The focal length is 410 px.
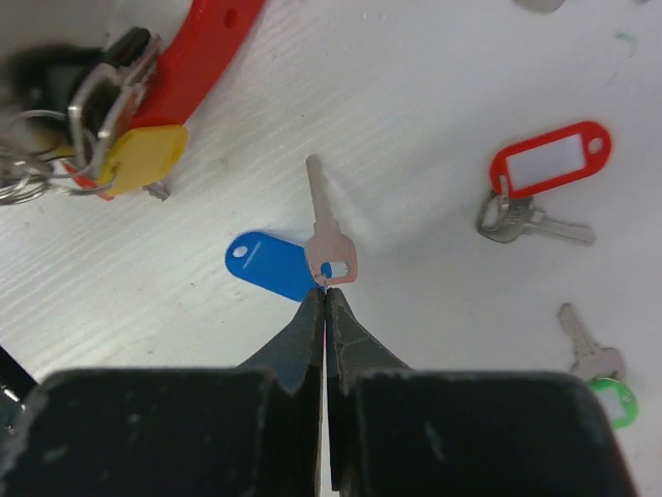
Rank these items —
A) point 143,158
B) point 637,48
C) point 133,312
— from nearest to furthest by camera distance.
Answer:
point 143,158, point 637,48, point 133,312

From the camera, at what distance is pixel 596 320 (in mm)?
188

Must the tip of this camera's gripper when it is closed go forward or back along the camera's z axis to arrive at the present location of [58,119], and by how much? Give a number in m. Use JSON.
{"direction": "back", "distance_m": 0.053}

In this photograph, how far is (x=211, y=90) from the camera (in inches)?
6.18

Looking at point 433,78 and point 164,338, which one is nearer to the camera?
point 433,78

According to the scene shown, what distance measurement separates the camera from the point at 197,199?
0.172 meters

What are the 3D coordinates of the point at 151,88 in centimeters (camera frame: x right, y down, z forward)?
(-5.6, -5.1, 12.6)

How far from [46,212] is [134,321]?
0.204 ft

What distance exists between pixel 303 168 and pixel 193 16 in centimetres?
6.6

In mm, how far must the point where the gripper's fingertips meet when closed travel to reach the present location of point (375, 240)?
41

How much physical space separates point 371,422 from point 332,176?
0.143 metres

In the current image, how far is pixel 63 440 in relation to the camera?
3.0cm

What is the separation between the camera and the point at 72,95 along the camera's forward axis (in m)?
0.095

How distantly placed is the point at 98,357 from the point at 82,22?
164 mm

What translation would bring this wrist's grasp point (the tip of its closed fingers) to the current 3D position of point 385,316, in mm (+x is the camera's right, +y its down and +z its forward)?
(27, 14, 41)

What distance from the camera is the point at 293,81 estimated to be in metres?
0.155

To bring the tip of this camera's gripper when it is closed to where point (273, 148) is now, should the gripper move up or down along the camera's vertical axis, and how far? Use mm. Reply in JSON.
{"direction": "up", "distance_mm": 58}

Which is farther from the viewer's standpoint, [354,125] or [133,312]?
[133,312]

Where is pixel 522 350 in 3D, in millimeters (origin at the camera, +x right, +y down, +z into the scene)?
(93, 49, 194)

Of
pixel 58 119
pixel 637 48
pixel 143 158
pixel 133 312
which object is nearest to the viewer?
pixel 58 119

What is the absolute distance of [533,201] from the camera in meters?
0.169

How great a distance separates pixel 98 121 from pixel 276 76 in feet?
0.245

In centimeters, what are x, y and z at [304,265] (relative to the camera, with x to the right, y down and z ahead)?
(-1.1, 0.7, 17.6)

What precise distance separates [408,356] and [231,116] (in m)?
0.136

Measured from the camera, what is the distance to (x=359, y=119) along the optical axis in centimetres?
16.0

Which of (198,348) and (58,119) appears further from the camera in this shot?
(198,348)

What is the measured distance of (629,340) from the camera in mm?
191
